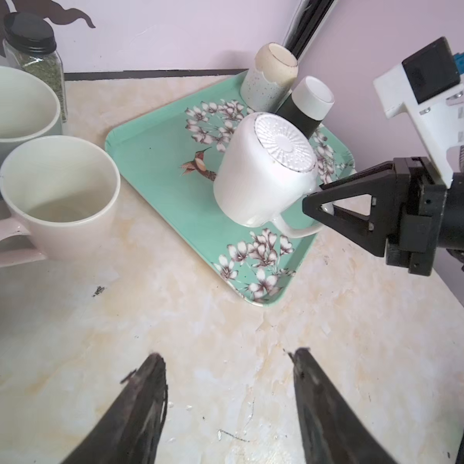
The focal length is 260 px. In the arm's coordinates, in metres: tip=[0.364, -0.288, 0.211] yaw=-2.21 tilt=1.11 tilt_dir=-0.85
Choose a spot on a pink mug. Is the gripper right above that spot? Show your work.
Pink mug: pixel (58, 176)
Going straight down, the gripper lands at: (144, 396)
Error right in the picture ≈ -0.112 m
Error up in the picture ≈ 0.156 m
Picture right, in the arm's axes = (cos(yaw), sin(yaw)) = (cos(-2.21), sin(-2.21)) = (-0.597, -0.803)
Picture up, in the arm's axes = (-sin(yaw), cos(yaw)) = (0.803, -0.597)
Move = error right · picture right + error up · picture up = -0.112 · (-0.597, -0.803) + 0.156 · (0.803, -0.597) = (0.192, -0.003) m
Target = tip + move = (0.364, -0.288) + (0.192, -0.003) = (0.556, -0.291) m
Length of the move = √(0.192² + (-0.003)²) = 0.192 m
Lined up (within 0.02 m)? 0.192 ≥ 0.02, so no
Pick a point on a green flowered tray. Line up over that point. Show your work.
Green flowered tray: pixel (166, 150)
Going straight down, the gripper lands at: (144, 396)
Error right in the picture ≈ -0.016 m, after correcting for the viewing angle (in raw pixels, the point is right of the landing spot)
Error up in the picture ≈ 0.292 m
Picture right, in the arm's axes = (cos(yaw), sin(yaw)) = (cos(-2.21), sin(-2.21)) = (-0.597, -0.803)
Picture up, in the arm's axes = (-sin(yaw), cos(yaw)) = (0.803, -0.597)
Move = error right · picture right + error up · picture up = -0.016 · (-0.597, -0.803) + 0.292 · (0.803, -0.597) = (0.244, -0.161) m
Target = tip + move = (0.364, -0.288) + (0.244, -0.161) = (0.608, -0.449) m
Length of the move = √(0.244² + (-0.161)²) = 0.292 m
Lined up to begin with (within 0.02 m)? 0.292 ≥ 0.02, so no
